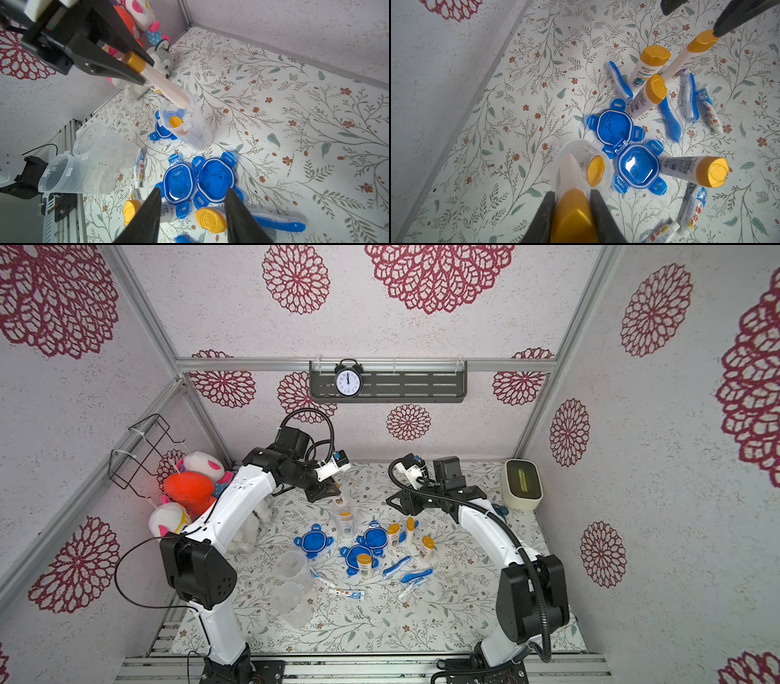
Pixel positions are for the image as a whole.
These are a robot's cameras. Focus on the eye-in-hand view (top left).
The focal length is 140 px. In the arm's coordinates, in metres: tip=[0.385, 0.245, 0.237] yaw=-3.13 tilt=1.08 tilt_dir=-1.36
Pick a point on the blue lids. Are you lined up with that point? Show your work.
Blue lids: at (213, 179)
Going straight down, the gripper lands at: (231, 209)
Offset right in the picture ≈ -0.032 m
Offset up in the picture ≈ 0.053 m
Picture right, in the arm's axes = (cos(yaw), sin(yaw)) = (cos(-3.13), sin(-3.13)) = (-1.000, -0.012)
Picture up, in the arm's axes = (-sin(yaw), cos(yaw)) = (0.012, -1.000)
Move = offset right × picture right + offset up × picture up = -0.032 × (-1.000, -0.012) + 0.053 × (0.012, -1.000) = (0.033, -0.053) m
Target = tip + move = (0.385, 0.245) + (0.033, -0.053) = (0.418, 0.192) m
Length of the move = √(0.033² + (-0.053)²) = 0.062 m
Lined up (within 0.02 m)? 0.062 ≥ 0.02, so no
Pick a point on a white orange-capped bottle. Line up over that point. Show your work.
White orange-capped bottle: at (164, 86)
Going straight down, the gripper lands at: (231, 209)
Offset right in the picture ≈ -0.047 m
Offset up in the picture ≈ 0.126 m
Picture right, in the arm's axes = (cos(yaw), sin(yaw)) = (cos(-3.13), sin(-3.13)) = (-1.000, -0.012)
Picture up, in the arm's axes = (-sin(yaw), cos(yaw)) = (0.012, -1.000)
Move = offset right × picture right + offset up × picture up = -0.047 × (-1.000, -0.012) + 0.126 × (0.012, -1.000) = (0.049, -0.125) m
Target = tip + move = (0.385, 0.245) + (0.049, -0.125) = (0.434, 0.120) m
Length of the move = √(0.049² + (-0.125)²) = 0.134 m
Lined up before the move (within 0.02 m)? 0.134 ≥ 0.02, so no
